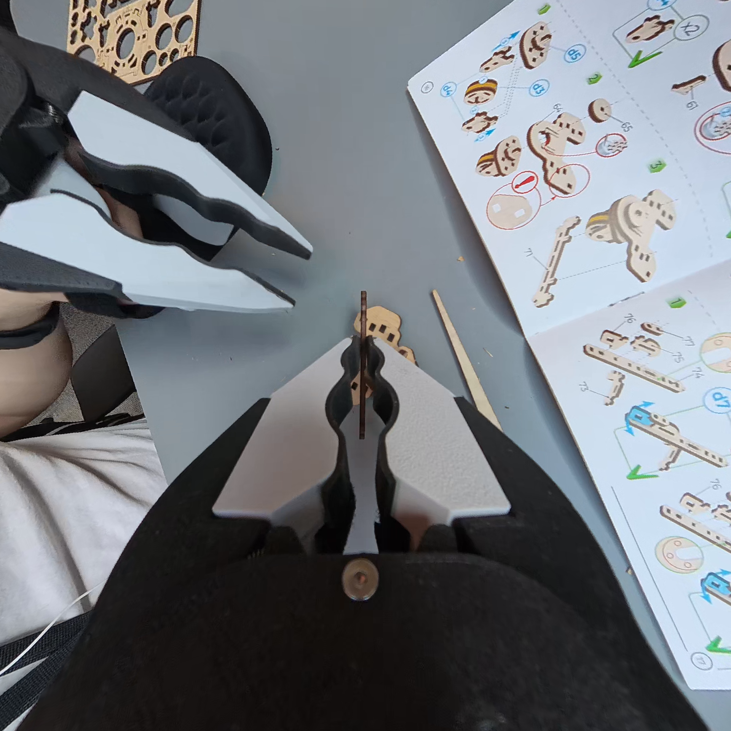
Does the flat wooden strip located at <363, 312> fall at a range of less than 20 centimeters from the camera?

Yep

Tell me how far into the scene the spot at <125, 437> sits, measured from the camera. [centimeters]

It's about 31.5 centimeters away.

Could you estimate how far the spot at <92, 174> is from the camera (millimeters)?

Around 125 millimeters.

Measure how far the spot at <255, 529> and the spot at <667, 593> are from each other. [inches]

Around 6.7 inches.

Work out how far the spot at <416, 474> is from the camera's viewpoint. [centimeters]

About 7.2 centimeters from the camera.

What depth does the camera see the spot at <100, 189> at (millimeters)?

It's roughly 150 millimeters from the lens.

